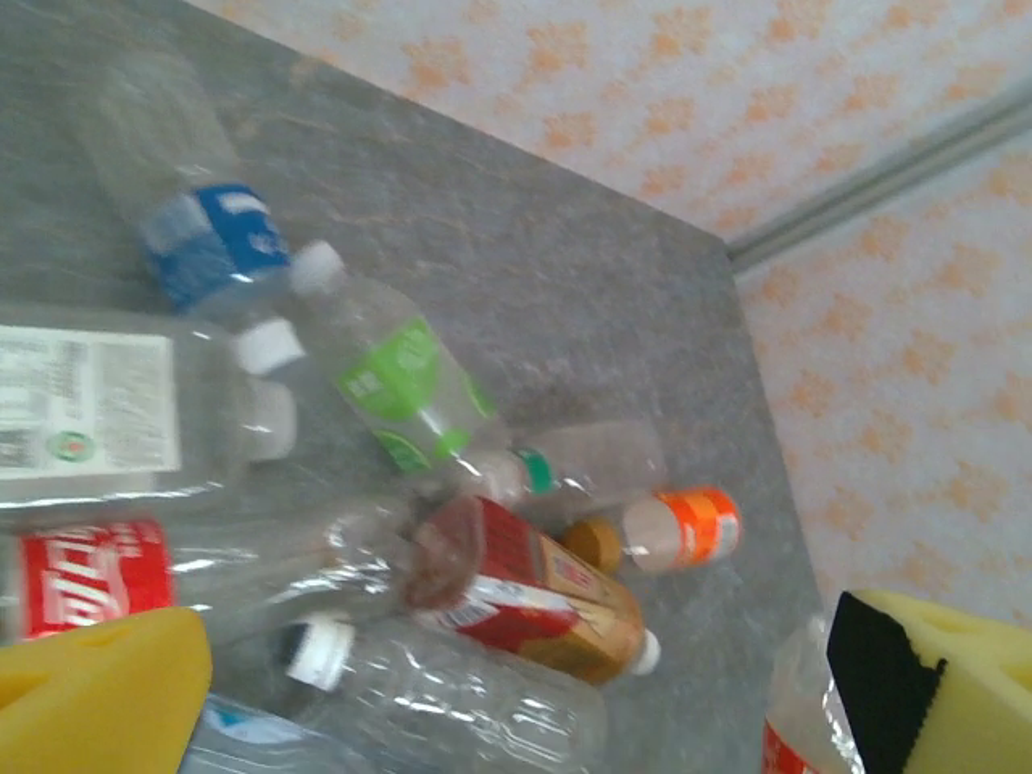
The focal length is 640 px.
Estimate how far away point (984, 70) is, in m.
0.568
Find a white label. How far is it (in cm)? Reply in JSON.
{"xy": [87, 399], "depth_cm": 24.9}
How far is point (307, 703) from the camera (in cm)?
31.2
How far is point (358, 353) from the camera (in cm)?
34.2
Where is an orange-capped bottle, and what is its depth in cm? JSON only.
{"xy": [668, 531], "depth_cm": 45.9}
